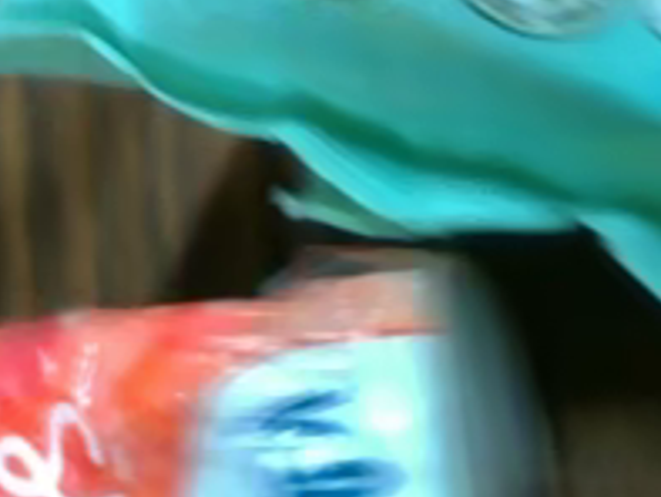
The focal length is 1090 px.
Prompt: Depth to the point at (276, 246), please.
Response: 11.8cm.

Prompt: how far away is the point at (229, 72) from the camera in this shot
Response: 8.2cm.

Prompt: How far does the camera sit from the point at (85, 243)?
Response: 12.9cm.

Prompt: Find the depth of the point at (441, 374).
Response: 8.9cm.

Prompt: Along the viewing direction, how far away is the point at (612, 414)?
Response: 10.2cm.

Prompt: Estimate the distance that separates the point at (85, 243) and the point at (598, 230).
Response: 6.8cm.

